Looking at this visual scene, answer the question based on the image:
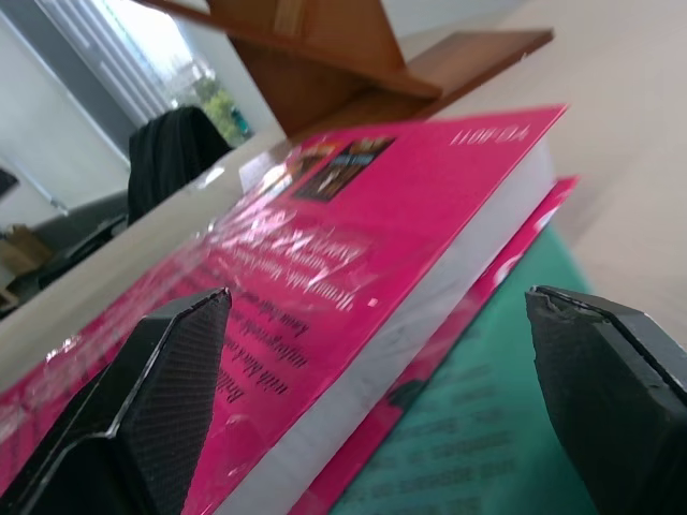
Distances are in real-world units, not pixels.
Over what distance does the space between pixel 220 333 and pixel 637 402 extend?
0.080 m

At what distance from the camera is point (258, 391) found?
12.6 cm

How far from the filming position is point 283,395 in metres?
0.118

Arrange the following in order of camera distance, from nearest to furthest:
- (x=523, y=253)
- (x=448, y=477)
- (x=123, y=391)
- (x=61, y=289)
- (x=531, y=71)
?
(x=123, y=391), (x=448, y=477), (x=523, y=253), (x=531, y=71), (x=61, y=289)

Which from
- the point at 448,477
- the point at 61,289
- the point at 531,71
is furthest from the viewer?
the point at 61,289

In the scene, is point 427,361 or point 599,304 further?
point 427,361

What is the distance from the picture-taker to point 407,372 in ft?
0.435

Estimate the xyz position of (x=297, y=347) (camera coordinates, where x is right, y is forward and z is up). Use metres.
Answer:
(-0.012, 0.132, -0.028)

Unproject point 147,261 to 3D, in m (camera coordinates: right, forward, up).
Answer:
(-0.192, 0.426, -0.005)

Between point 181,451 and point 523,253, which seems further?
point 523,253

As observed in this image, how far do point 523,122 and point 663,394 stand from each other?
5.18 inches

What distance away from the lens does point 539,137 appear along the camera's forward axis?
0.154m

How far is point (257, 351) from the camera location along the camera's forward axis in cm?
14.3

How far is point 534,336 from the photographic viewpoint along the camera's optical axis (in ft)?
0.320

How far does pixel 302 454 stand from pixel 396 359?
0.127 feet

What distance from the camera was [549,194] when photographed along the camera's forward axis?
17.2cm

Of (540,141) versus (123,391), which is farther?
(540,141)

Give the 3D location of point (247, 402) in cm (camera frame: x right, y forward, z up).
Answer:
(-2.7, 12.4, -4.3)

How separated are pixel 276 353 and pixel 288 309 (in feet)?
0.070

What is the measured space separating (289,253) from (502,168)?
92 mm

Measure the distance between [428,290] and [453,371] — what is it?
2.5cm

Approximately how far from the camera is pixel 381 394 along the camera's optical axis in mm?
129

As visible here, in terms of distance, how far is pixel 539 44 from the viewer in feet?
1.085
